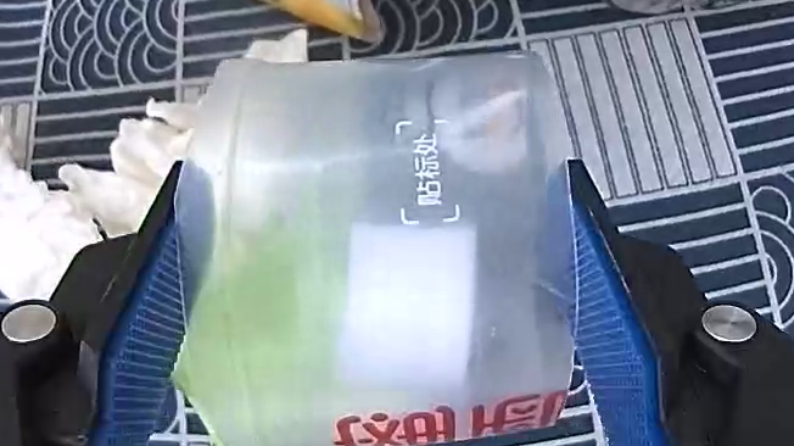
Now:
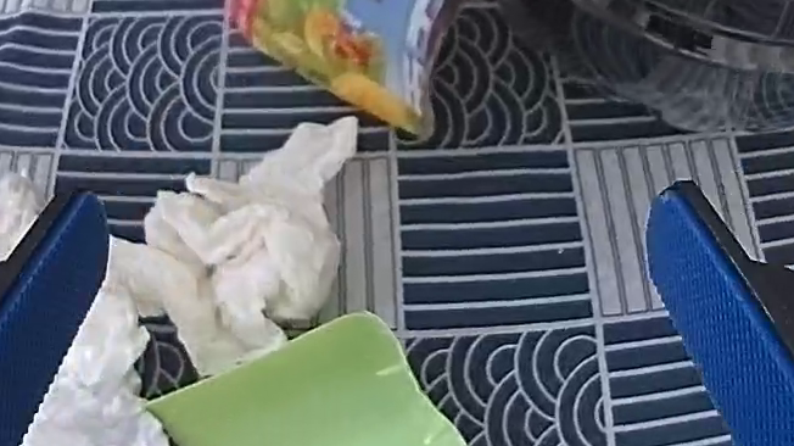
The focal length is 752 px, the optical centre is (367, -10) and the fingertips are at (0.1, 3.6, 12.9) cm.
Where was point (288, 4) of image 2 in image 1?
out of view
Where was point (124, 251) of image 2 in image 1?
[93, 180]
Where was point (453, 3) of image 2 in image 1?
out of view
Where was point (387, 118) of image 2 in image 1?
[336, 28]
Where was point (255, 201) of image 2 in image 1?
[209, 118]
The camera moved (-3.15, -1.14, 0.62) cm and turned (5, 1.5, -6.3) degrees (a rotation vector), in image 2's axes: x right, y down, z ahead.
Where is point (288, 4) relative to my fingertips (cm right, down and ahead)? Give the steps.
In image 1: out of view, so can't triangulate
Depth ≈ 30.0 cm
Right of the camera = (x - centre x) · depth / focal length = (288 - 367) · 30.0 / 752 = -3.2 cm
Down from the camera = (y - centre y) · depth / focal length = (4 - (-10)) · 30.0 / 752 = 0.6 cm
Offset = (right, down, depth) - fingertips = (-3.2, 0.6, 30.0) - (0.1, 3.6, 12.9) = (-3.3, -3.0, 17.1) cm
Between the fingers? no
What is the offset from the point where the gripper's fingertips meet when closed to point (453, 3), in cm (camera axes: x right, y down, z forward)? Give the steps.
In image 1: out of view, so can't triangulate
Depth ≈ 25.6 cm
Right of the camera = (x - centre x) · depth / focal length = (453 - 367) · 25.6 / 752 = 2.9 cm
Down from the camera = (y - centre y) · depth / focal length = (3 - (-10)) · 25.6 / 752 = 0.4 cm
Offset = (right, down, depth) - fingertips = (2.9, 0.4, 25.6) - (0.1, 3.6, 12.9) = (2.8, -3.2, 12.7) cm
Between the fingers? no
